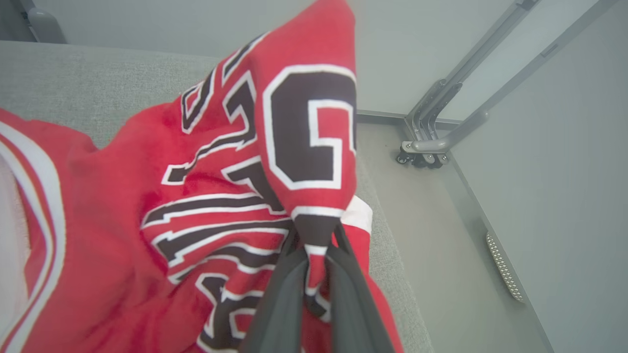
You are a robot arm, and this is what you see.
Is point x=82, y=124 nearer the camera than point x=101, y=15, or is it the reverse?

point x=82, y=124

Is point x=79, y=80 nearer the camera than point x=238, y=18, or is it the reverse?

point x=79, y=80

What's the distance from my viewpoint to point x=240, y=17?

around 47 cm

